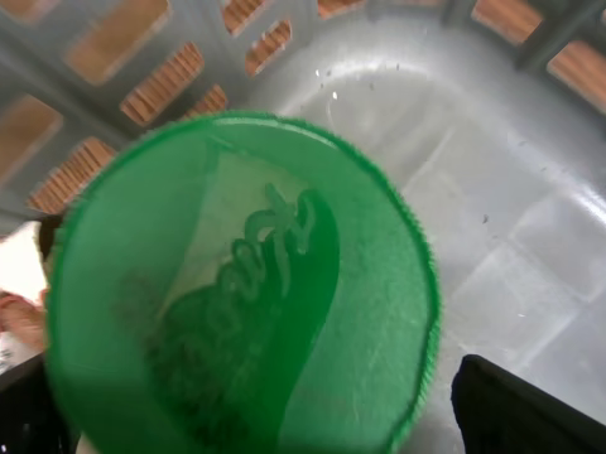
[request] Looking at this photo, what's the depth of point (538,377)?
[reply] 14 cm
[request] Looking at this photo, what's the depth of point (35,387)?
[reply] 8 cm
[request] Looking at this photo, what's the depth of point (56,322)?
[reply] 7 cm
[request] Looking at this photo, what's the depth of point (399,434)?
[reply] 6 cm
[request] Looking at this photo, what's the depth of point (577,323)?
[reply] 15 cm
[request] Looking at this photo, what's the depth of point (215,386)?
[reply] 7 cm
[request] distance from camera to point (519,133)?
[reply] 15 cm
